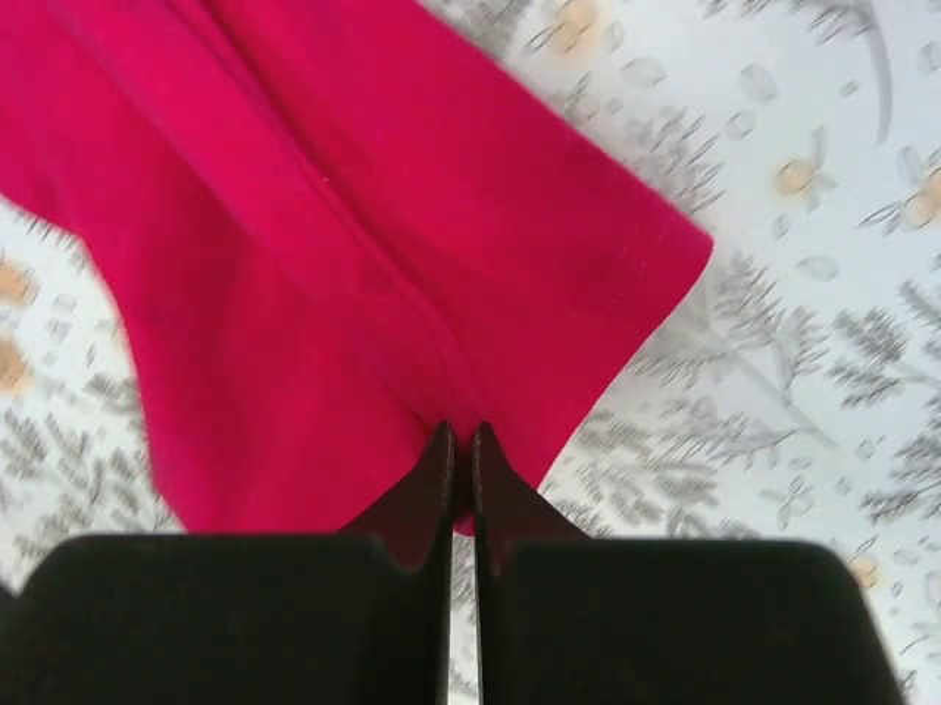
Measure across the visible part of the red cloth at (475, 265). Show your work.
Actual size ≈ 20.2 cm
Opposite edges: (97, 265), (702, 265)
Apparent size = 702 - 97 = 605 px
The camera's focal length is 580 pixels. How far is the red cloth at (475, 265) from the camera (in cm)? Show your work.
Distance = focal length * actual size / apparent size = 580 * 20.2 / 605 = 19.4 cm
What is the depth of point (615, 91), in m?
0.17
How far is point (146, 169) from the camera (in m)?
0.19
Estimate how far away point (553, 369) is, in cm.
19.5
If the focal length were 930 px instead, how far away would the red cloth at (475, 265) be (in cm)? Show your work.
Distance = focal length * actual size / apparent size = 930 * 20.2 / 605 = 31.1 cm
